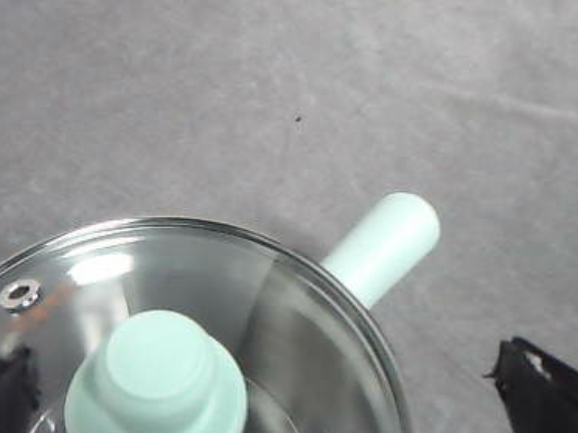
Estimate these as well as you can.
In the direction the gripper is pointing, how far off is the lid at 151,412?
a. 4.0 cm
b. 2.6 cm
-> a. 4.0 cm
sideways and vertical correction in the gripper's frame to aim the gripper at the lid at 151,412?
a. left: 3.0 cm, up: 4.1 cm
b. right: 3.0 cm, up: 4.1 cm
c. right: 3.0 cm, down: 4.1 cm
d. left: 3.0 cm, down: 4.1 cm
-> d. left: 3.0 cm, down: 4.1 cm
